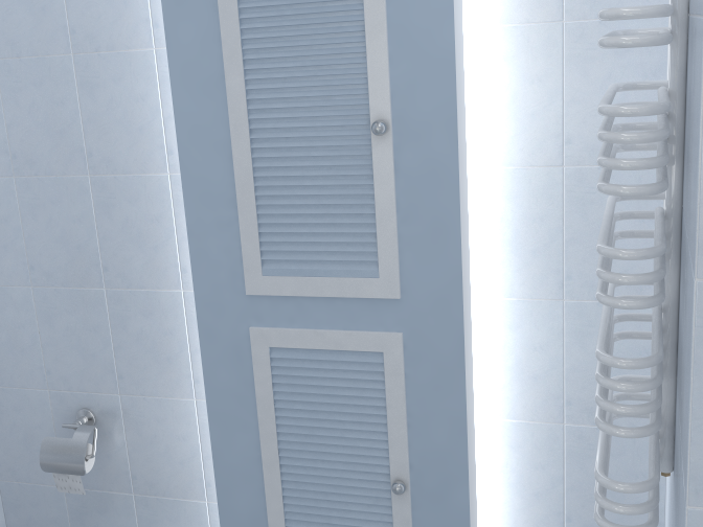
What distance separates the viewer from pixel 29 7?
2541mm

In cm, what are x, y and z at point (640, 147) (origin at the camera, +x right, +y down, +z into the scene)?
(58, -23, 187)

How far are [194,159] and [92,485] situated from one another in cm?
121

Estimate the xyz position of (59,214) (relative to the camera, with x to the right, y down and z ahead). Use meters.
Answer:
(-0.85, -0.14, 2.68)

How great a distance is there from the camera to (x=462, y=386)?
7.31 feet

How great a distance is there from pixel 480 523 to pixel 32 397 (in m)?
1.43

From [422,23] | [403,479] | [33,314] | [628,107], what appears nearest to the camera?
[628,107]

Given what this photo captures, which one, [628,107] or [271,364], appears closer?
[628,107]

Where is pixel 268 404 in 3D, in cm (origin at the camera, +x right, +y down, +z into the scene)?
(-22, 36, 239)

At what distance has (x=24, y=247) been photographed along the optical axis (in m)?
2.75

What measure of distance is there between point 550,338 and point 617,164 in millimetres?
993

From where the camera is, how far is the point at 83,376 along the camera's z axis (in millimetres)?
2802

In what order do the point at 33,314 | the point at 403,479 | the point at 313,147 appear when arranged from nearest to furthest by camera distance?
1. the point at 313,147
2. the point at 403,479
3. the point at 33,314

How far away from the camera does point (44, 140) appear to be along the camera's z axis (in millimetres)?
2633

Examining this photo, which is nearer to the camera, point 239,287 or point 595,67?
point 595,67

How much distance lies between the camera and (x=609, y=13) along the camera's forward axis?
1.37 meters

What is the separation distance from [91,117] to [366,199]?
0.89 metres

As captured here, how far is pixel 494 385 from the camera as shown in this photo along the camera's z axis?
242 centimetres

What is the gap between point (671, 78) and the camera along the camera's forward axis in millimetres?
1635

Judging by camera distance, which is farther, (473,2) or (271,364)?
(271,364)

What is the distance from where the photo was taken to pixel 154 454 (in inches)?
110

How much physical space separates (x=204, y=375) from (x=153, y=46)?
881mm

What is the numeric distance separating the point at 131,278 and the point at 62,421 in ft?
1.85
